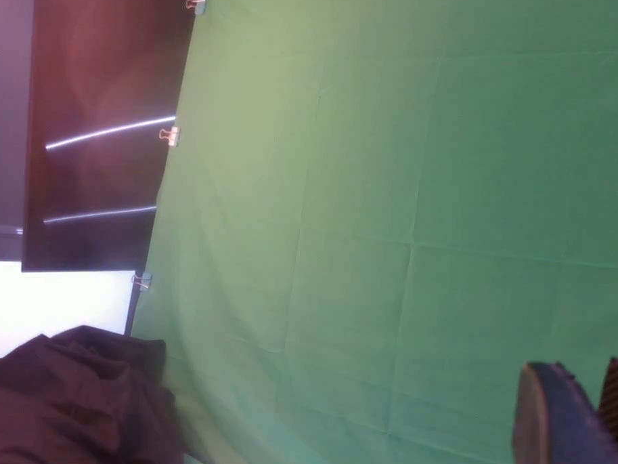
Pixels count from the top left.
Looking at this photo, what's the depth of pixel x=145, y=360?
98.7cm
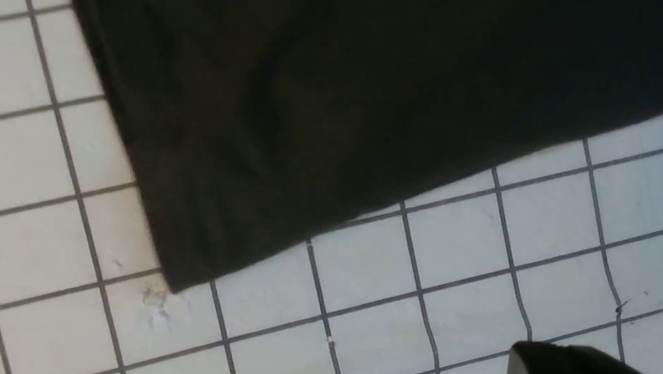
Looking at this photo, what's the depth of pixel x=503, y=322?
31.6cm
